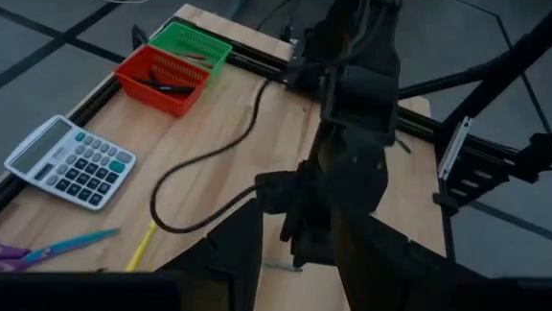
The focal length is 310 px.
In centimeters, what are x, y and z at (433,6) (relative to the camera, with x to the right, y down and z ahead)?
(197.4, -186.7, 390.9)

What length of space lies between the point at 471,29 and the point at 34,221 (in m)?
4.610

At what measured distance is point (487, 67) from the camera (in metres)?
0.635

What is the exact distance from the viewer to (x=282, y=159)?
0.633m

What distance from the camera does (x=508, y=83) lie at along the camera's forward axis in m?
0.637

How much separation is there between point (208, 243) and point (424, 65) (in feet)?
10.760

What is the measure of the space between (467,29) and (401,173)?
3.985 m

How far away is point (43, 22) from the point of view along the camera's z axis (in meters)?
1.891

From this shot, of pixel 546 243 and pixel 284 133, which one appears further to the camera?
pixel 546 243

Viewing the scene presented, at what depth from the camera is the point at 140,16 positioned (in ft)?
7.151

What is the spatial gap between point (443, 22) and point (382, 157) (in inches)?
165.05

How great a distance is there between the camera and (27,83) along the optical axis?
1591 millimetres

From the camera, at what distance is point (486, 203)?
2.004 meters

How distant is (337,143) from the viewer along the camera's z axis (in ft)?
1.018

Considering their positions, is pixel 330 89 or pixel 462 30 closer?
pixel 330 89

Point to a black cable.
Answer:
(192, 160)

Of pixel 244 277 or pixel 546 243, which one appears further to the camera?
pixel 546 243

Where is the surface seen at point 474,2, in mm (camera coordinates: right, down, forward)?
(2819, -2167, 4422)
